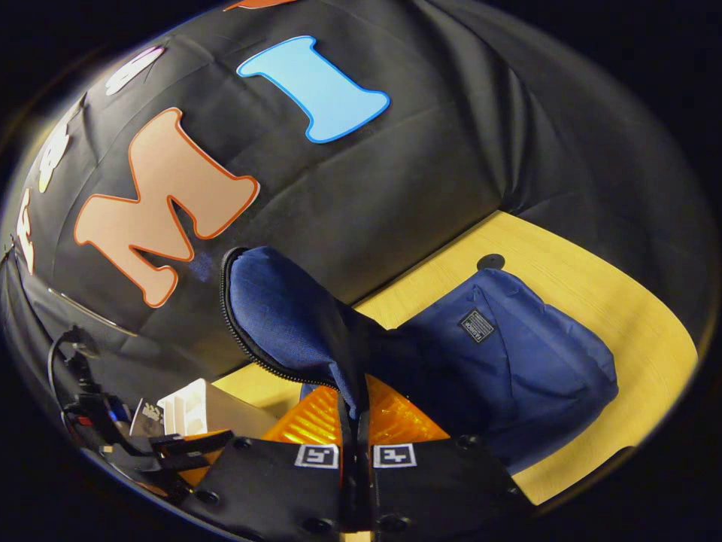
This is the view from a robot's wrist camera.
the spot at pixel x=498, y=168 to the spot at pixel x=216, y=391 depth separation: 7.8 cm
sensor-to-spot at pixel x=311, y=240 distance: 38.8 cm
range the spot at pixel x=385, y=221 to the spot at pixel x=441, y=202: 11.3 cm
the spot at pixel x=441, y=202 distance from viewpoint: 40.2 cm
camera-to-spot at pixel x=482, y=144 distance: 33.2 cm
depth of the spot at pixel x=543, y=190: 36.9 cm
